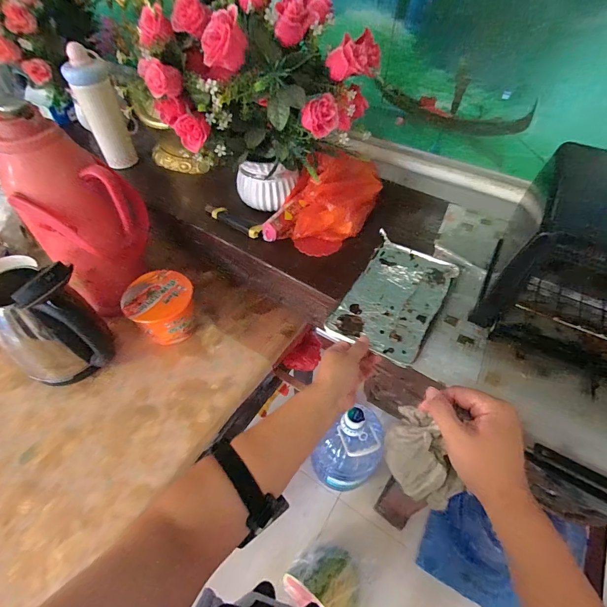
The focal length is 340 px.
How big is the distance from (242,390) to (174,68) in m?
0.531

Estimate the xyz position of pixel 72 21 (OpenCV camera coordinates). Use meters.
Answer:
(-0.508, -0.621, 0.748)

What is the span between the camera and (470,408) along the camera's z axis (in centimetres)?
31.8

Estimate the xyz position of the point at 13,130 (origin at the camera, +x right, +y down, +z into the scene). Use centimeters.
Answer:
(-44.3, -26.4, 51.8)

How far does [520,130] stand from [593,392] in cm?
49.6

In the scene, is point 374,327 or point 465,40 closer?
point 374,327

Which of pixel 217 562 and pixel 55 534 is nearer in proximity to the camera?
pixel 217 562

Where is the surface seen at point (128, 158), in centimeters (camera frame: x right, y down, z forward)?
(-44.4, -36.7, 86.1)

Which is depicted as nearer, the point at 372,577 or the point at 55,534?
the point at 55,534

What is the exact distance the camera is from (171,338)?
70.1cm

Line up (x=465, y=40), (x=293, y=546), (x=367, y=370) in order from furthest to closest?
1. (x=293, y=546)
2. (x=465, y=40)
3. (x=367, y=370)

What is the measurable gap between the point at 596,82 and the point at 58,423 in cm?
109.2

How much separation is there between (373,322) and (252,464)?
0.274 metres

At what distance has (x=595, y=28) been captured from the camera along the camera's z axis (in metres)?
0.519

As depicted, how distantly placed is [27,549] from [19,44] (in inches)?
35.53

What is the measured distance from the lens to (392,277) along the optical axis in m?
0.586

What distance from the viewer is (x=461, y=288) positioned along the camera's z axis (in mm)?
566

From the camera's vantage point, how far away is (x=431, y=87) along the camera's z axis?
0.692 metres

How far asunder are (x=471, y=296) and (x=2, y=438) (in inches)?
33.46

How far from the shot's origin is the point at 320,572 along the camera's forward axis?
99.7 cm

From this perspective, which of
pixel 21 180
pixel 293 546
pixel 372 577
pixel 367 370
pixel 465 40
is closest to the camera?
pixel 367 370

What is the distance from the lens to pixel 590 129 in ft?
1.918

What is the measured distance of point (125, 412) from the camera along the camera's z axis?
2.108 ft
